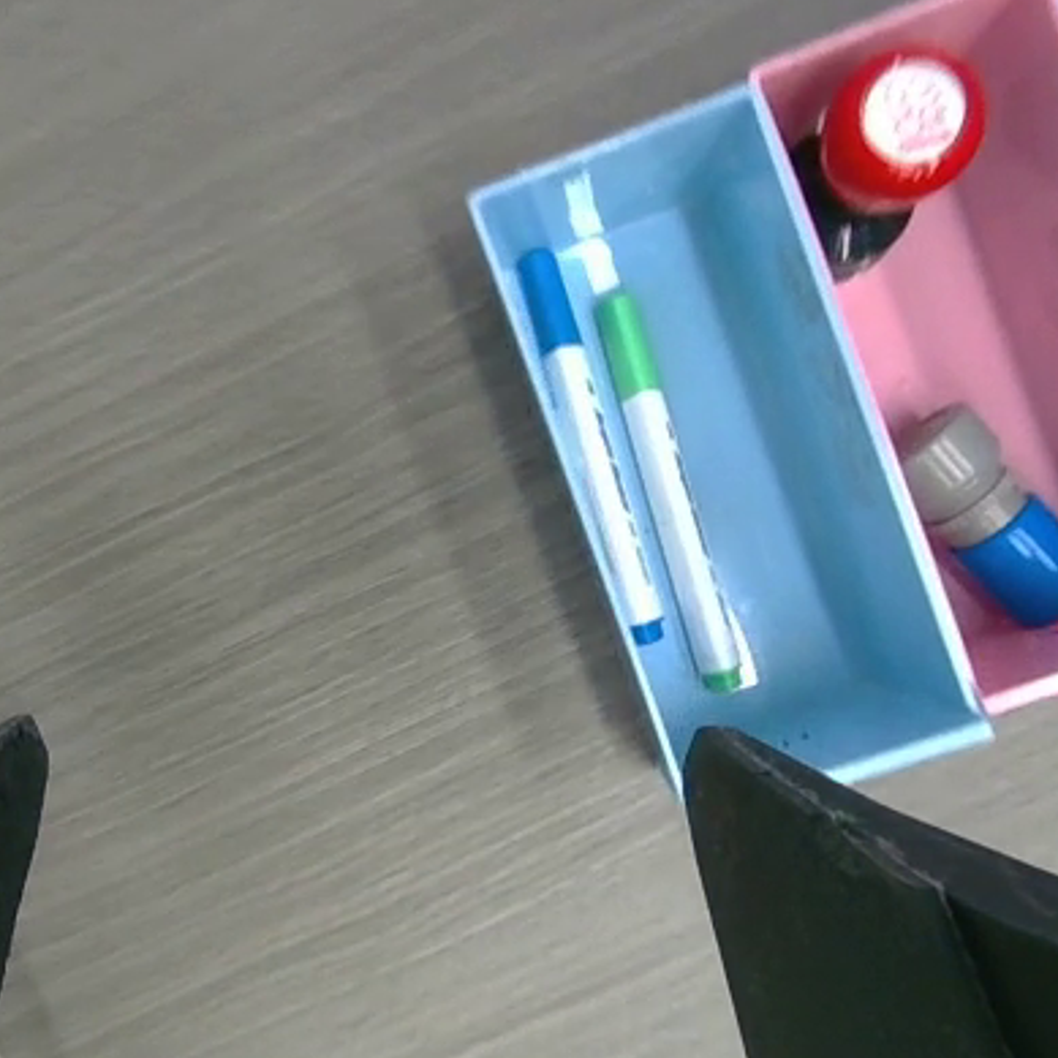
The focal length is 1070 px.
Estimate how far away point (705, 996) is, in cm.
33.5
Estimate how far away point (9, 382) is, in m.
0.348
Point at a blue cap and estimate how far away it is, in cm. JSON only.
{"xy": [539, 270], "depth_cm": 32.3}
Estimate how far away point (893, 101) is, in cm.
25.0
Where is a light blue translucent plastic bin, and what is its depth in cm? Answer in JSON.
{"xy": [866, 692], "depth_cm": 31.2}
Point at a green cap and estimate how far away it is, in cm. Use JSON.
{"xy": [618, 311], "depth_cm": 32.1}
